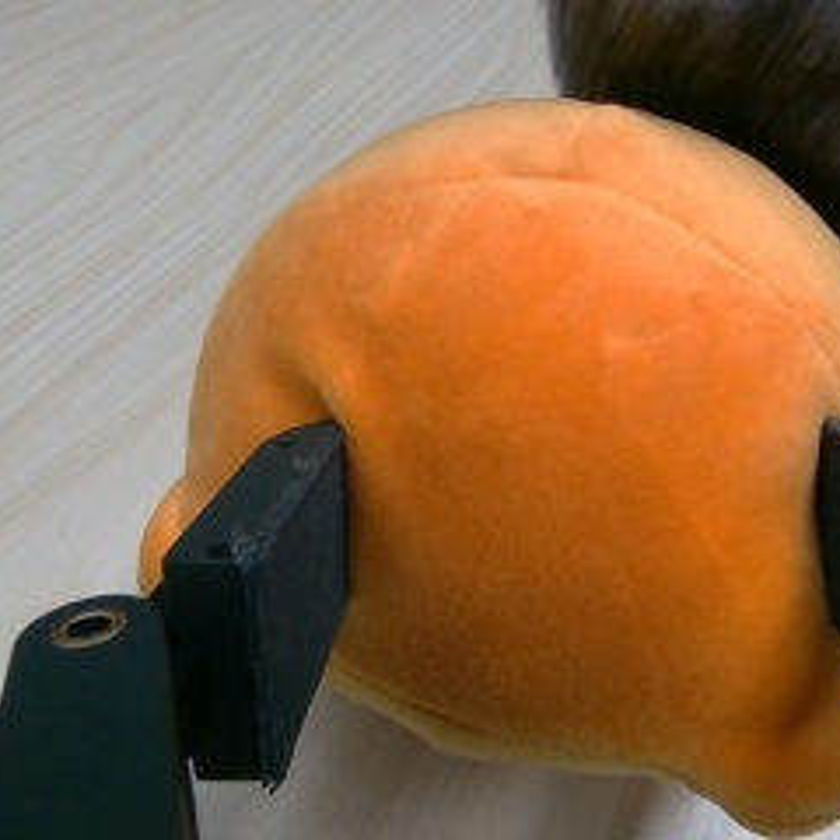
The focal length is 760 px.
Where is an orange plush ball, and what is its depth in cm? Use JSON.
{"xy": [568, 309], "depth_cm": 8.6}
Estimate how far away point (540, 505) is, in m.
0.086
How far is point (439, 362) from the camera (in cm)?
8.8
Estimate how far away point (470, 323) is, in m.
0.087
